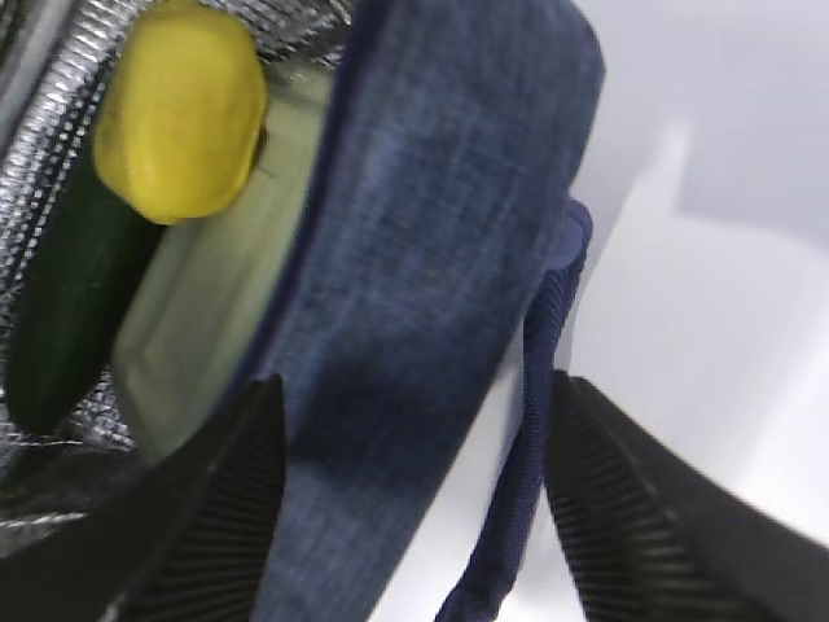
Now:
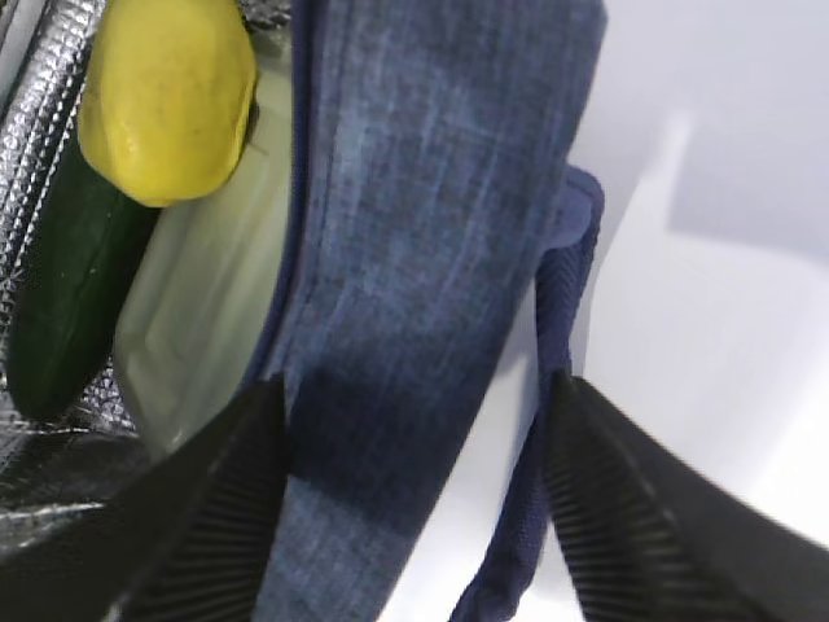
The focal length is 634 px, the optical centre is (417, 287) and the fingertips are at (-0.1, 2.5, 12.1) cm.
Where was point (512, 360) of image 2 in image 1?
[504, 373]
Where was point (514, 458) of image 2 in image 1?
[499, 468]
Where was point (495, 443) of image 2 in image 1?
[480, 455]
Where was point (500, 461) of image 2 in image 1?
[485, 472]
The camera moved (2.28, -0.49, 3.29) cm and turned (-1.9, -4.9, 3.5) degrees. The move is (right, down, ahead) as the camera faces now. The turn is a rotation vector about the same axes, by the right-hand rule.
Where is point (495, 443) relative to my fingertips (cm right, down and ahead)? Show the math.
Same point in image 1: (480, 455)
Lens distortion: small
Without the rotation = (480, 455) rotated by (1.9, 4.9, -3.5) degrees = (544, 429)
Disparity in x = 544 - 495 = 49 px
Pixels from centre = 544 - 417 = 127 px
Depth = (focal length * move right - pixels from centre * move ahead) / disparity = (634 * 2.28 - 127 * 3.29) / 49 = (1445.52 - 417.83) / 49 = 1027.69 / 49 = 21.0 cm
Right of the camera = (x - centre x) * depth / focal length = (495 - 417) * 21.0 / 634 = 2.6 cm
Down from the camera = (y - centre y) * depth / focal length = (443 - 287) * 21.0 / 634 = 5.2 cm
Offset = (right, down, depth) - fingertips = (2.6, 5.2, 21.0) - (-0.1, 2.5, 12.1) = (2.7, 2.7, 8.9) cm
Is that point where the fingertips would close? no
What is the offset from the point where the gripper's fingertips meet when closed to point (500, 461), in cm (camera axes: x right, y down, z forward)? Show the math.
Same point in image 1: (485, 472)
Lens distortion: small
Without the rotation = (485, 472) rotated by (1.9, 4.9, -3.5) degrees = (550, 446)
Disparity in x = 550 - 500 = 50 px
Pixels from centre = 550 - 417 = 133 px
Depth = (focal length * move right - pixels from centre * move ahead) / disparity = (634 * 2.28 - 133 * 3.29) / 50 = (1445.52 - 437.57) / 50 = 1007.95 / 50 = 20.2 cm
Right of the camera = (x - centre x) * depth / focal length = (500 - 417) * 20.2 / 634 = 2.6 cm
Down from the camera = (y - centre y) * depth / focal length = (461 - 287) * 20.2 / 634 = 5.5 cm
Offset = (right, down, depth) - fingertips = (2.6, 5.5, 20.2) - (-0.1, 2.5, 12.1) = (2.7, 3.0, 8.1) cm
Is that point where the fingertips would close? no
